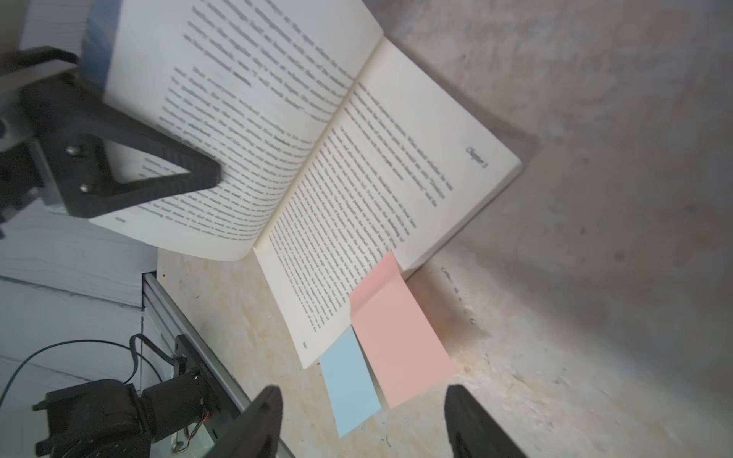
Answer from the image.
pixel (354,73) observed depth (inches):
7
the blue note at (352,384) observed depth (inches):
7
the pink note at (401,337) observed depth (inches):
6
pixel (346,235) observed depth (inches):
8
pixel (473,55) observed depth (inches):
6
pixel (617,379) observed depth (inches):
4
